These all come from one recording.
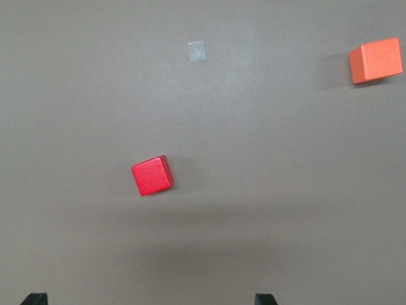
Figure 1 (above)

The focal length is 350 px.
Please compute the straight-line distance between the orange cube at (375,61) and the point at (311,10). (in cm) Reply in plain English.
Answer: Going straight from the orange cube at (375,61) to the point at (311,10) covers 12.1 cm.
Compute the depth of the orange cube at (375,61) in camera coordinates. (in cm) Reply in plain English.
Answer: From where the picture was taken, the orange cube at (375,61) is about 50.7 cm away.
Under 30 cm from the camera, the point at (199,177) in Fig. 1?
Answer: No
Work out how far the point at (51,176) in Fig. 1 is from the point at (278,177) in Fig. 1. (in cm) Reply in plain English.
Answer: The real-world distance between the point at (51,176) in Fig. 1 and the point at (278,177) in Fig. 1 is approximately 37.4 cm.
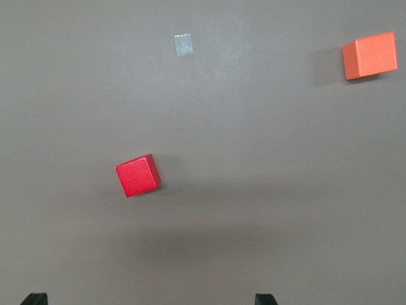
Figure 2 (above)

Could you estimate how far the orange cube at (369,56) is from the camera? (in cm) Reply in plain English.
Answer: The range from the camera to the orange cube at (369,56) is 48.6 cm.
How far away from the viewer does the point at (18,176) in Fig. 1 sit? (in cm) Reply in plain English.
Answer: From the lens, the point at (18,176) in Fig. 1 is about 57.1 cm away.
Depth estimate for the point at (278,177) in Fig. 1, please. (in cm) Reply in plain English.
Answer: The estimated depth of the point at (278,177) in Fig. 1 from the camera is 56.1 cm.
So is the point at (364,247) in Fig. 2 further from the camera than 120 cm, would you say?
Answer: No
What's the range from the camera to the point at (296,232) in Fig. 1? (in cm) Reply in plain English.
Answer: The camera's distance to the point at (296,232) in Fig. 1 comes out to 56.6 cm.
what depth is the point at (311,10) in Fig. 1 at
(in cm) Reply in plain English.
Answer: Relative to the camera, the point at (311,10) in Fig. 1 sits at a depth of 54.2 cm.
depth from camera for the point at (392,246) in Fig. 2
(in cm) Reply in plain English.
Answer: The point at (392,246) in Fig. 2 appears at a camera distance of 55.5 cm.
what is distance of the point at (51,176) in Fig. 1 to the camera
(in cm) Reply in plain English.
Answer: The distance from the camera to the point at (51,176) in Fig. 1 is 57.0 cm.
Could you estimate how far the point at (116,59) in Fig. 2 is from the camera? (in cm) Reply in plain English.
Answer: In camera coordinates, the point at (116,59) in Fig. 2 has a depth of 52.3 cm.
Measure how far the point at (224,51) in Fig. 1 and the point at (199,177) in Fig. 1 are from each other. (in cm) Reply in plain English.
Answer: The point at (224,51) in Fig. 1 and the point at (199,177) in Fig. 1 sit about 19.8 cm from each other.
